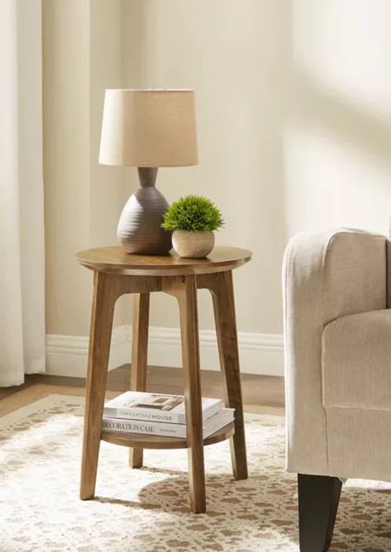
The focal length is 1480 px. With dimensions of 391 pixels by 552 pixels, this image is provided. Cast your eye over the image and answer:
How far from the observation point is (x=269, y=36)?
5431 millimetres

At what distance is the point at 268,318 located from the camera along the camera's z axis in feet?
18.5

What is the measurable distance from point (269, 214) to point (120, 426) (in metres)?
2.09

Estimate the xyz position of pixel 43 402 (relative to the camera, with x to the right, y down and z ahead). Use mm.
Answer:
(-510, 424, 4944)

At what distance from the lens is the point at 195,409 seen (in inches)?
137

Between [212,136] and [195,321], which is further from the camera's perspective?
[212,136]

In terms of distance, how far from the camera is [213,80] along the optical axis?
18.2 feet

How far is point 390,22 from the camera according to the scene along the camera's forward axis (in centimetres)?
518

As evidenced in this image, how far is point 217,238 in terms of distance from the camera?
5684 mm

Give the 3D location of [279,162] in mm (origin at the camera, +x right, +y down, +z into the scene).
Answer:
(312, -421, 5508)

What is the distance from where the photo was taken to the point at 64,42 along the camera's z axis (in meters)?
5.51

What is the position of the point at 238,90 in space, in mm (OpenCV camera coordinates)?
(161, -691, 5519)

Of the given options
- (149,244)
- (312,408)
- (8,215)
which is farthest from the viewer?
(8,215)

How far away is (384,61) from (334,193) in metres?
0.52

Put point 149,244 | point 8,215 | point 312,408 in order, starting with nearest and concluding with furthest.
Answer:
point 312,408 < point 149,244 < point 8,215

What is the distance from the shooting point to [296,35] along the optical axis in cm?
538

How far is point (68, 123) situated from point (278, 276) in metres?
0.98

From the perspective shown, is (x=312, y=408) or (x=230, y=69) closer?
(x=312, y=408)

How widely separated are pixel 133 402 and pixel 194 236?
479 millimetres

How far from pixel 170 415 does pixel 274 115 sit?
217 cm

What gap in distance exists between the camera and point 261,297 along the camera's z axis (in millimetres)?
5625

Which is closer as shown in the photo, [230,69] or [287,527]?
[287,527]

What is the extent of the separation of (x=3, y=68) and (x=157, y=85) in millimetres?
751
